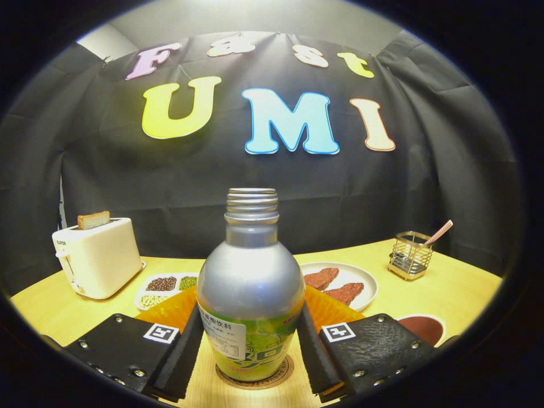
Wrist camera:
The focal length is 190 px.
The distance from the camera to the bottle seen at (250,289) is 80 mm.
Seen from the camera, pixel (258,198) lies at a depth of 94 mm.
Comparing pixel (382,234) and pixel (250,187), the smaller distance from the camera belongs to pixel (250,187).
